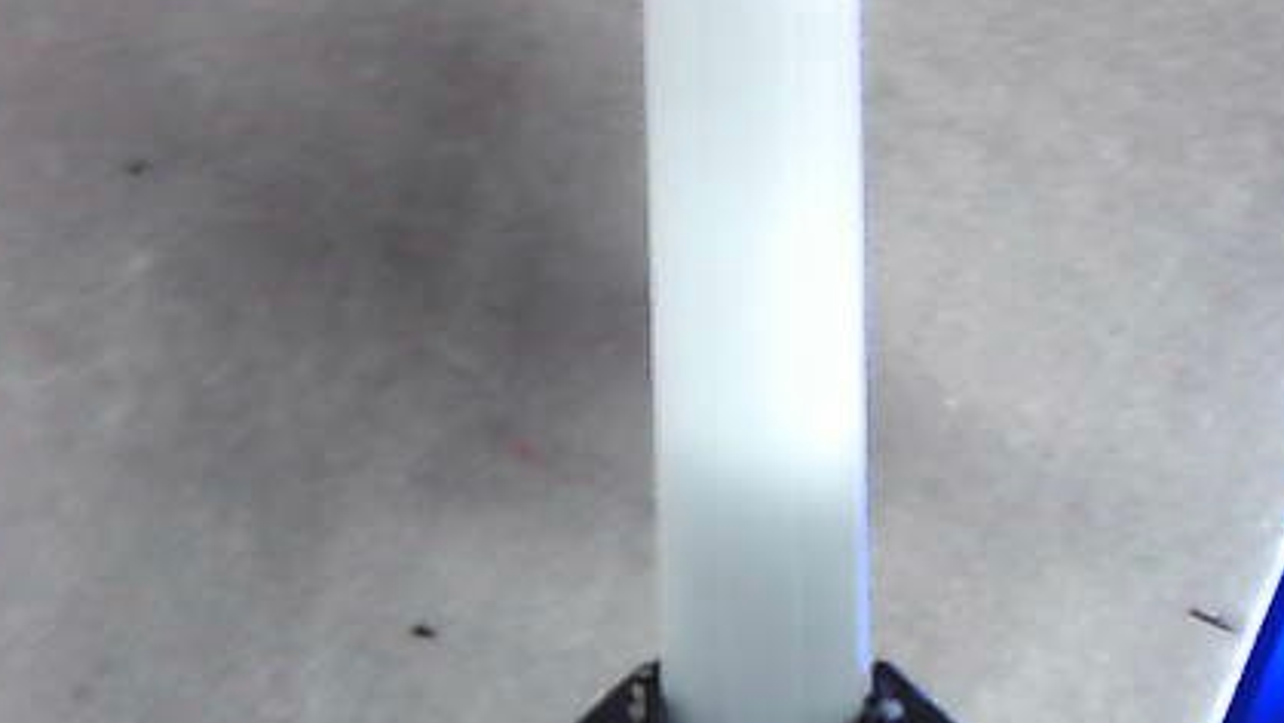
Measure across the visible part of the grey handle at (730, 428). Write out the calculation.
True size ≈ 1.8 cm
Opposite edges: (653, 430), (864, 426)
Size in pixels = sqrt((864 - 653)^2 + (430 - 426)^2) = 211 px
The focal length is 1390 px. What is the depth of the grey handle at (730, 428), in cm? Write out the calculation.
Depth = focal length * true size / size in pixels = 1390 * 1.8 / 211 = 11.9 cm
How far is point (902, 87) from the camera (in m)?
0.277
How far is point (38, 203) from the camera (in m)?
0.308
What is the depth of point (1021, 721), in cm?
26.8
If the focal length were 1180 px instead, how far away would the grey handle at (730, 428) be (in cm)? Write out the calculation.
Depth = focal length * true size / size in pixels = 1180 * 1.8 / 211 = 10.1 cm
